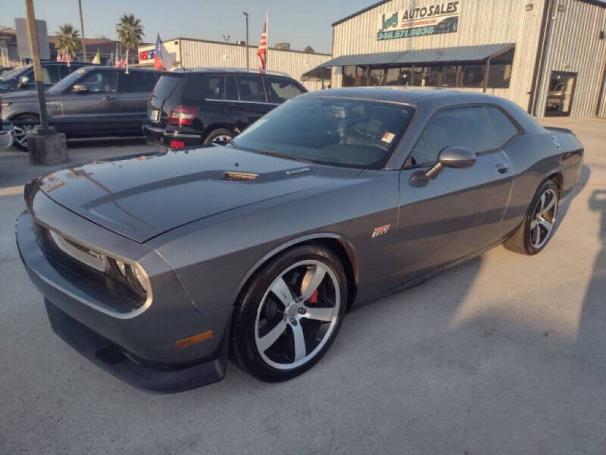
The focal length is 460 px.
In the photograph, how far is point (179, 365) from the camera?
80.8 inches

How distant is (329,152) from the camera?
123 inches

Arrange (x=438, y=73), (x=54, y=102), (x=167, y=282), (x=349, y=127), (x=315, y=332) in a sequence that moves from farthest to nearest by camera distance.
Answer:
1. (x=438, y=73)
2. (x=54, y=102)
3. (x=349, y=127)
4. (x=315, y=332)
5. (x=167, y=282)

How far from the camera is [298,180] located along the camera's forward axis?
2.60m

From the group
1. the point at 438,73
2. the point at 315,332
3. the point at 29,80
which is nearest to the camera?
the point at 315,332

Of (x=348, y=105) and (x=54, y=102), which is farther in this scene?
(x=54, y=102)

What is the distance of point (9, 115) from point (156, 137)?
3738 mm

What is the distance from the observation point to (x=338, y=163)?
296 centimetres

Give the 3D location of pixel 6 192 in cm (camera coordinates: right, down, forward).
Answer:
(-406, -48, 626)

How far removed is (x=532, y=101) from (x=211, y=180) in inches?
856

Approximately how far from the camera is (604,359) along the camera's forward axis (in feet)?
9.29

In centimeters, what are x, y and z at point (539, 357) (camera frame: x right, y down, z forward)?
(146, 80, 282)

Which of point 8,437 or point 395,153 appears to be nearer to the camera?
point 8,437

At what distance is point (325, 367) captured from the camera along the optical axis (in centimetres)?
266

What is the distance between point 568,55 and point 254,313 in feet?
79.9

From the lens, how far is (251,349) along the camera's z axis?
89.3 inches

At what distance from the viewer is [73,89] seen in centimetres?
912

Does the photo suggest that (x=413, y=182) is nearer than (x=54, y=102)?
Yes

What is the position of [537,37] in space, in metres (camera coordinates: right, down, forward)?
(10.17, -8.23, 19.83)

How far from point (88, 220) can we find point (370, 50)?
2826cm

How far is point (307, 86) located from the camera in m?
35.3

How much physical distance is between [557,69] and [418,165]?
72.9 ft

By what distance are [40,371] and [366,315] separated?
2049mm
